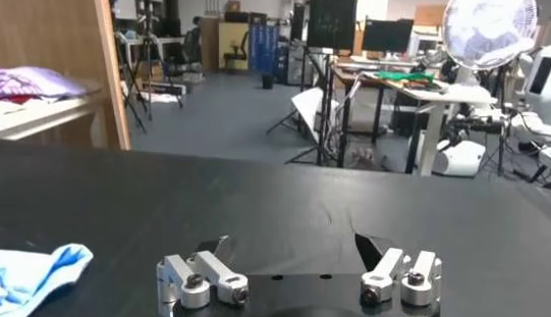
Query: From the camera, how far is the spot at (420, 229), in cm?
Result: 43.7 centimetres
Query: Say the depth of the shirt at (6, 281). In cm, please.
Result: 31.4 centimetres
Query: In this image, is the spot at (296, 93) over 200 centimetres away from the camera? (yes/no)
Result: Yes
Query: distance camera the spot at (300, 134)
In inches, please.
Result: 136.6 inches
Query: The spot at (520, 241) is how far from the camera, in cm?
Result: 42.0 centimetres
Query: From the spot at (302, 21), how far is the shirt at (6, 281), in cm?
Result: 286.3 centimetres
